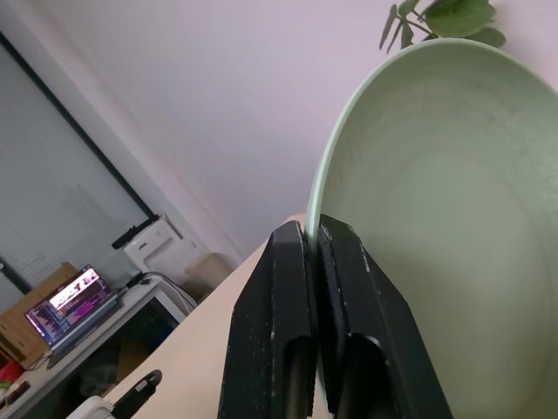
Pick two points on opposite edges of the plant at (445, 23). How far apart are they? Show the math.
Physical span ≈ 15.2 cm
Edges: (384, 26), (491, 21)
Apparent span = √((491 - 384)² + (26 - 21)²) = 107 px
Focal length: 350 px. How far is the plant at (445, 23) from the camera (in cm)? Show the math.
Distance = focal length × physical span / apparent span = 350 × 15.2 / 107 = 49.7 cm
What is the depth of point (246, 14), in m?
0.795
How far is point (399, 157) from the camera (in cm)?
13.0
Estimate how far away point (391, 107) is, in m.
0.124
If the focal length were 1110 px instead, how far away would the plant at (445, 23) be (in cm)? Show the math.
Distance = focal length × physical span / apparent span = 1110 × 15.2 / 107 = 157.7 cm
